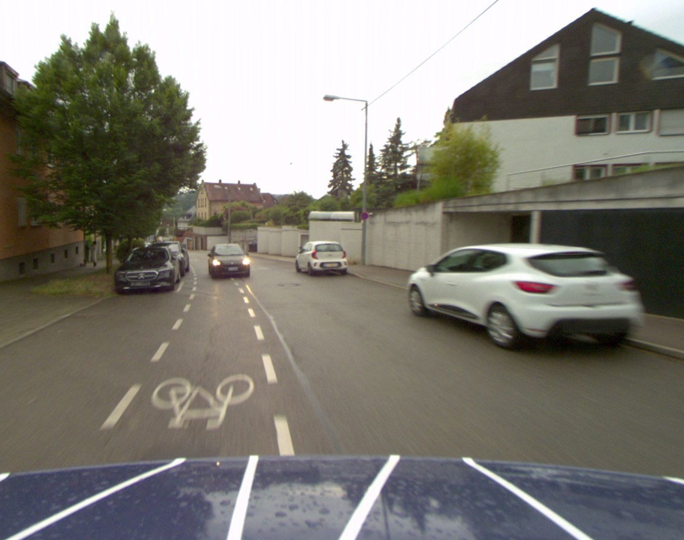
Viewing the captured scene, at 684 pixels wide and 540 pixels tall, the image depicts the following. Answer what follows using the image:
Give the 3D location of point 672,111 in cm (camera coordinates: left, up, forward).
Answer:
(-1525, 770, 2347)

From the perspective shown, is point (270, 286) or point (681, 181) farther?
point (270, 286)

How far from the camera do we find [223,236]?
215ft

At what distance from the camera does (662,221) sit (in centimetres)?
916

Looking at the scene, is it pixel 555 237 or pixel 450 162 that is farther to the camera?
pixel 450 162

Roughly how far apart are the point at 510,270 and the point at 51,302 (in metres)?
11.0

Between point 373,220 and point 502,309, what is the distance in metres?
16.2

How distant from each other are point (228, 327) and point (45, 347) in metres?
3.26

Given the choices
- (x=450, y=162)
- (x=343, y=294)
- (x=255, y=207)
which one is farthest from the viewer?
(x=255, y=207)

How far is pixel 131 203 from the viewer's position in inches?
527

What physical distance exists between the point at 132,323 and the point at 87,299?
4139mm

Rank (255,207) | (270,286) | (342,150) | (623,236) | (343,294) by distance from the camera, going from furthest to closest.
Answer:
(255,207), (342,150), (270,286), (343,294), (623,236)

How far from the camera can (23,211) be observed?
579 inches

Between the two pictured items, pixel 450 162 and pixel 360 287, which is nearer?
pixel 360 287

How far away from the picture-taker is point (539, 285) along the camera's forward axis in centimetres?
609

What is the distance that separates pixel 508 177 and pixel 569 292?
2034cm

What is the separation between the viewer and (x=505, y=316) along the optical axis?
243 inches

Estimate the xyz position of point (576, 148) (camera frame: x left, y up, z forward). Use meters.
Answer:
(-11.48, 6.30, 24.13)

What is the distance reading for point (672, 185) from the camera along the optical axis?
351 inches

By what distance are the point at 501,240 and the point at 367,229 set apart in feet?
26.2

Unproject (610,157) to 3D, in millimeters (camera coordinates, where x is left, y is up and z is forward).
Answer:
(-12882, 5699, 23970)

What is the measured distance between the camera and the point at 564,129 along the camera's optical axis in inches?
949

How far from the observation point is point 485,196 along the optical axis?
51.2 feet
